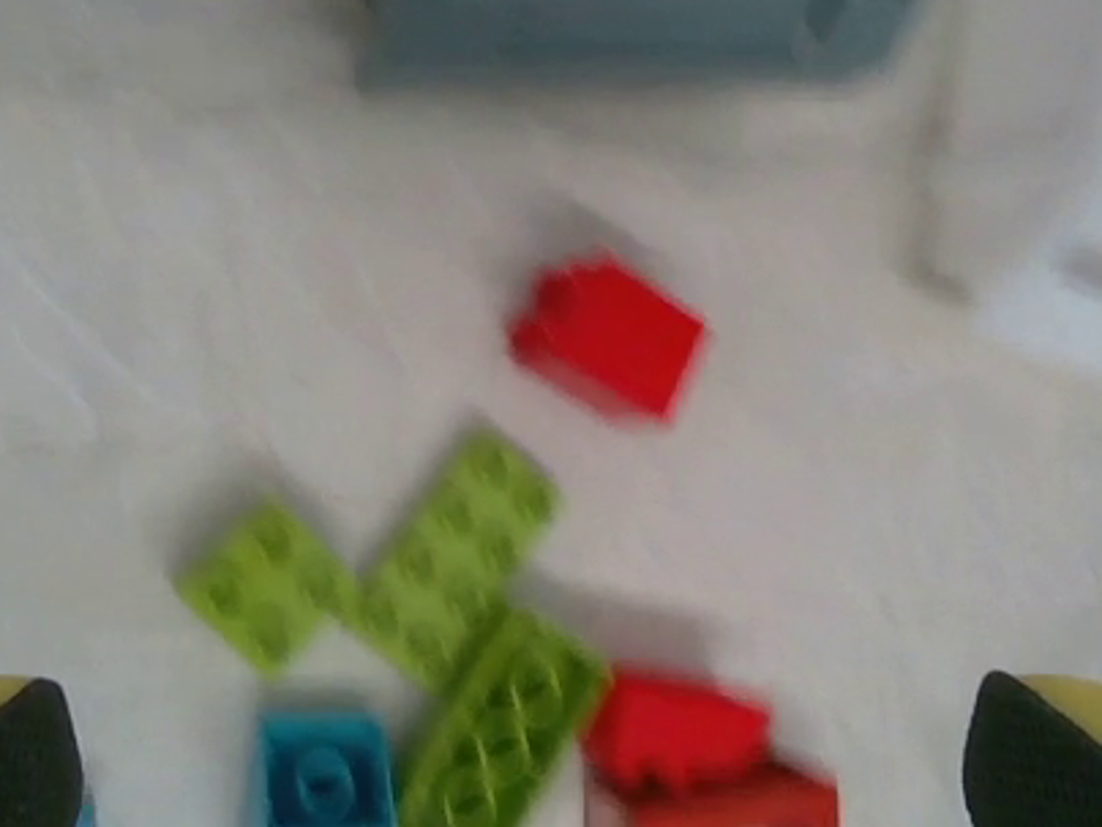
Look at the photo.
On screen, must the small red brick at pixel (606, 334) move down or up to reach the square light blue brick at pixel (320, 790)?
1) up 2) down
2)
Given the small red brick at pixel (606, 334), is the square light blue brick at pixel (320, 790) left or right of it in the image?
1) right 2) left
2)
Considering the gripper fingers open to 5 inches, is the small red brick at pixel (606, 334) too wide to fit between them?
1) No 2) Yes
1)
